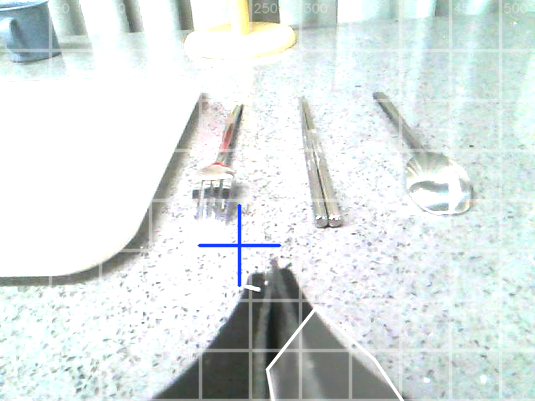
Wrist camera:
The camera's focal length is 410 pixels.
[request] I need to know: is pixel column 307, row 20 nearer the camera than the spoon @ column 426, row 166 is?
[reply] no
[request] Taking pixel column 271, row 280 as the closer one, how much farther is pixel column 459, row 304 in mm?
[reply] 69
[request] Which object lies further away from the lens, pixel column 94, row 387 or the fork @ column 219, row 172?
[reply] fork @ column 219, row 172
